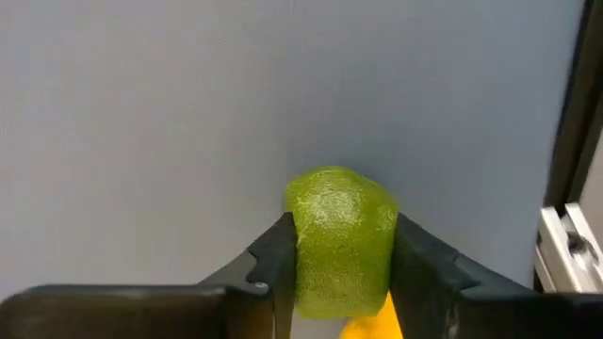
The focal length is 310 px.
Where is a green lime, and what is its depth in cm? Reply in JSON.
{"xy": [341, 239], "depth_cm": 9.0}
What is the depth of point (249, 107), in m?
0.11
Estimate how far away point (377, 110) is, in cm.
11.8
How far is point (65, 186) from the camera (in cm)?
12.1
